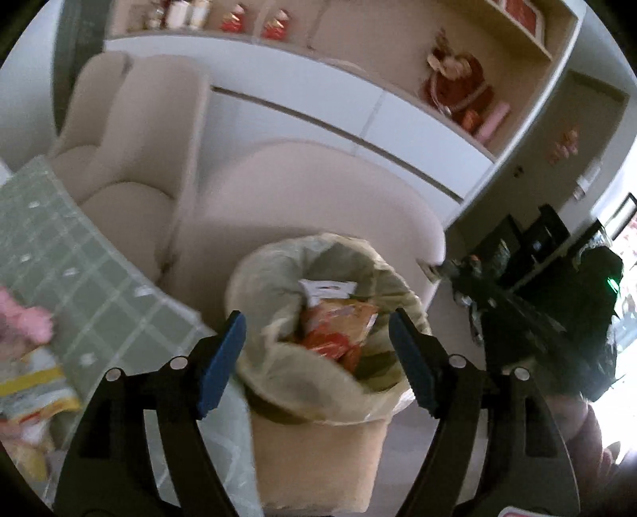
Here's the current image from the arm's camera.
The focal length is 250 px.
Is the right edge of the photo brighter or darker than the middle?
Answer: The lower right edge is much brighter, with a washed-out glare.
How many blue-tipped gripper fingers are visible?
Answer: Two
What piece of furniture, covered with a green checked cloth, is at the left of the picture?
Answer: Table
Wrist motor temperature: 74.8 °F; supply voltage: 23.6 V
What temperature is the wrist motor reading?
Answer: 74.8 °F
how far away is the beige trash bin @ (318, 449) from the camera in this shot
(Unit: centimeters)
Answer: 32.9
